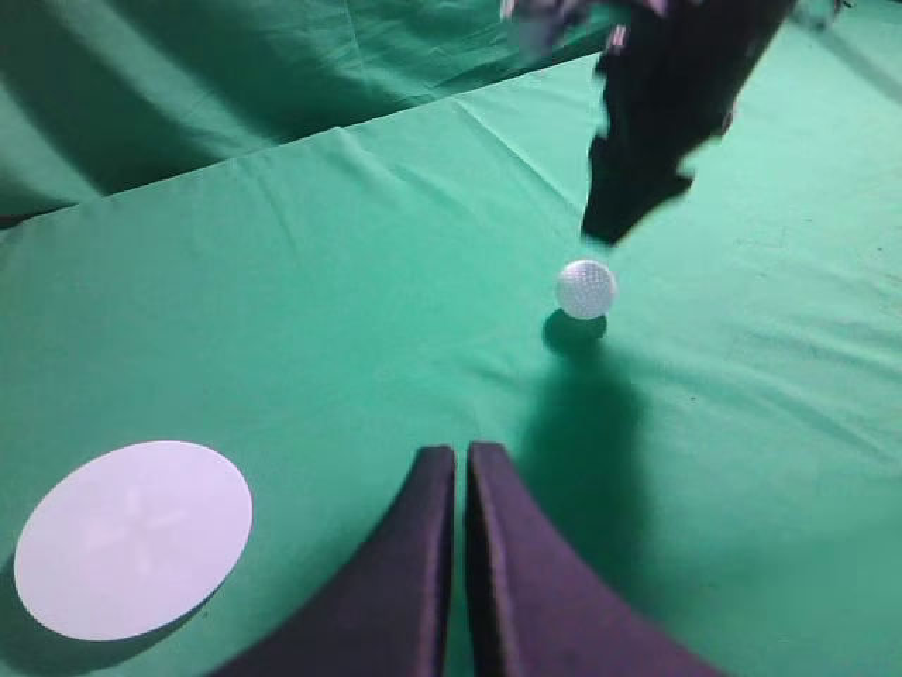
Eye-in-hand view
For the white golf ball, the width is 0.04 m.
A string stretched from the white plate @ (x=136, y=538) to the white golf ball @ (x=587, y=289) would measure 0.30 m.
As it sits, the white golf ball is 0.04 m tall.
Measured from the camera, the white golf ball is 0.45 m away.
